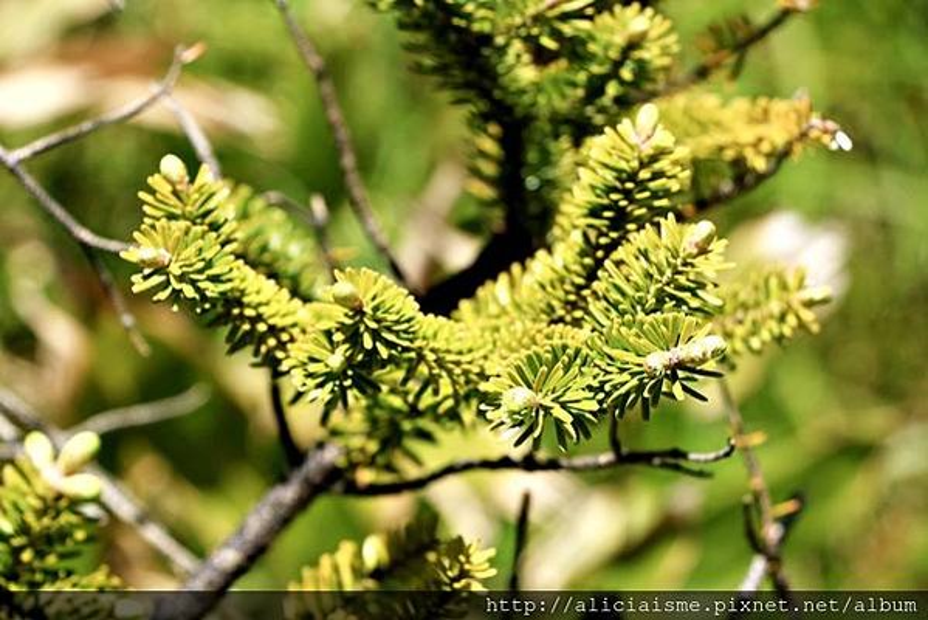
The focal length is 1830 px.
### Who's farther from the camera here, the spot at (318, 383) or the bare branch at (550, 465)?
In this photo, of the spot at (318, 383) and the bare branch at (550, 465), the more distant one is the bare branch at (550, 465).

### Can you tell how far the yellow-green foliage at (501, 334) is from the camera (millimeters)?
In this image, the depth of the yellow-green foliage at (501, 334) is roughly 522 mm.

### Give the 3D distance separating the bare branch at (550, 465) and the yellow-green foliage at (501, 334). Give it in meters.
As the crow flies, the bare branch at (550, 465) to the yellow-green foliage at (501, 334) is 0.064 m.

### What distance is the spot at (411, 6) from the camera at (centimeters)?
In camera coordinates, the spot at (411, 6) has a depth of 55.2 cm.

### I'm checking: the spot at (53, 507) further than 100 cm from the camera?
no

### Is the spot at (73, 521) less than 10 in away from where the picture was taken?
no

